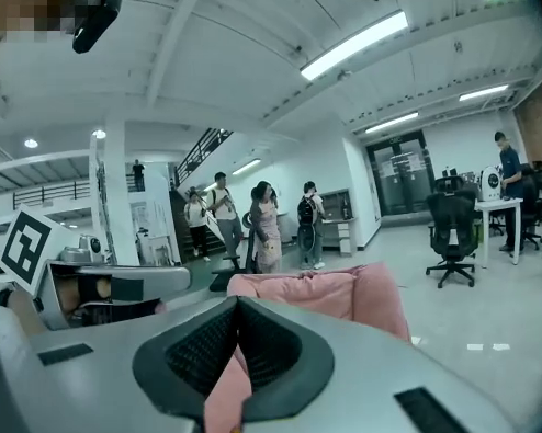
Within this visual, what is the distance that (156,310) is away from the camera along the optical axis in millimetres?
126

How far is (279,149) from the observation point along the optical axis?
4.328 m

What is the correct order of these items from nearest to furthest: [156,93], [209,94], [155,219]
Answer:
[156,93] < [209,94] < [155,219]

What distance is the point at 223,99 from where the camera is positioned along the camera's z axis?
211.6 cm

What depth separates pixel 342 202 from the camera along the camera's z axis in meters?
3.386

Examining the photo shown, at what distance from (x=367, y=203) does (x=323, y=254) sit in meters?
1.601

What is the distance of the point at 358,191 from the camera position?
11.096 ft

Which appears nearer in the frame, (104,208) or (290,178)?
(104,208)

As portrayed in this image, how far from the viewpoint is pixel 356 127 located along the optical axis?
144.13 inches

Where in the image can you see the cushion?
[223,421]

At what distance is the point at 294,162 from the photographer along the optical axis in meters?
4.084

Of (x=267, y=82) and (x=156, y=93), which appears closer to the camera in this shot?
(x=156, y=93)

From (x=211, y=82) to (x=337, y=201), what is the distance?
308.8 centimetres

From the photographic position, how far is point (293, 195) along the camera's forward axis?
418.7 cm

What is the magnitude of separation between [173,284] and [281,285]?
0.564m

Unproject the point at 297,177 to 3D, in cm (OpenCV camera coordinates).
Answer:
(67.4, -97.0, 407.1)

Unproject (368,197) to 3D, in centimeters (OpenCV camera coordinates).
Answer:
(237.0, -44.9, 386.2)

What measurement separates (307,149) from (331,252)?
239.3 centimetres
